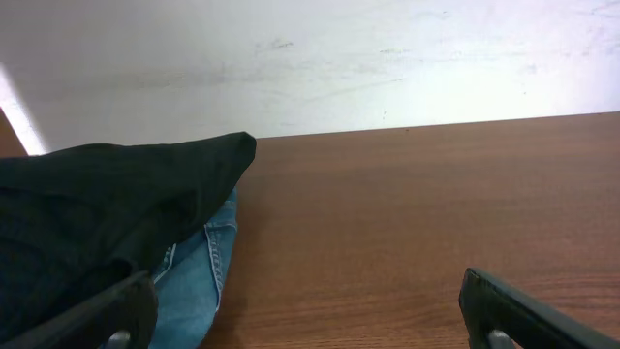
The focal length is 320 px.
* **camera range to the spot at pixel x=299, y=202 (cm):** 42.8
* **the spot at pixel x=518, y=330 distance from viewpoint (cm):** 7.0
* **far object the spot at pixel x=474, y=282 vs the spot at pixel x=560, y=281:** spot at pixel x=560, y=281
